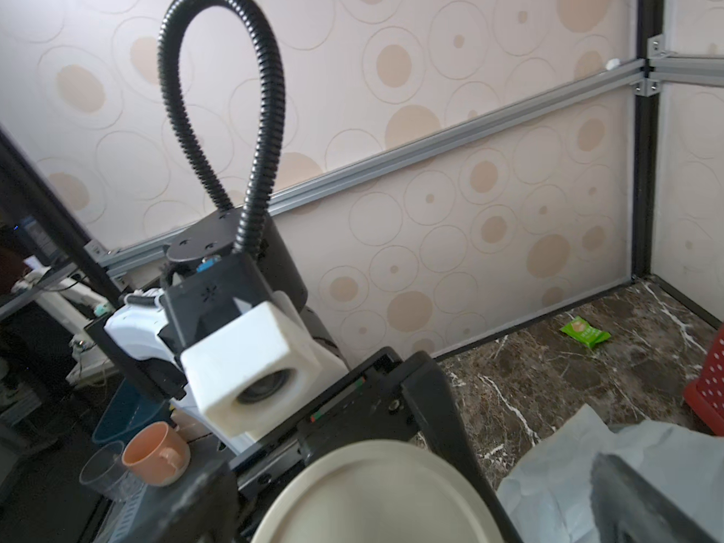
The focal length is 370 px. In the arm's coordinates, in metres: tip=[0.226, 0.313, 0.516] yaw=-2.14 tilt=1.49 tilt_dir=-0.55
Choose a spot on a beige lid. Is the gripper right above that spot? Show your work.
Beige lid: pixel (380, 524)
Going straight down, the gripper lands at: (442, 538)
Offset right in the image ≈ -0.019 m
Offset up in the image ≈ 0.003 m
Image right, in the arm's axes = (cos(yaw), sin(yaw)) = (cos(-2.14), sin(-2.14)) = (-0.539, -0.842)
Image up, in the arm's axes = (-sin(yaw), cos(yaw)) = (0.842, -0.539)
Move = offset right × image right + offset up × image up = -0.019 × (-0.539, -0.842) + 0.003 × (0.842, -0.539) = (0.013, 0.014) m
Goal = tip + move = (0.226, 0.313) + (0.013, 0.014) = (0.239, 0.327) m
Length of the move = √(0.013² + 0.014²) = 0.019 m
Lined up (within 0.02 m)? 0.019 < 0.02, so yes
